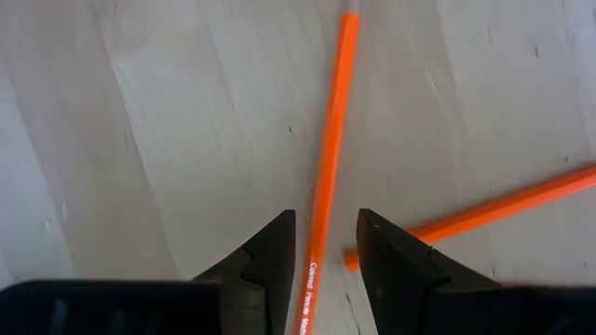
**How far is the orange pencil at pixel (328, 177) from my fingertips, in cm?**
2.4 cm in a straight line.

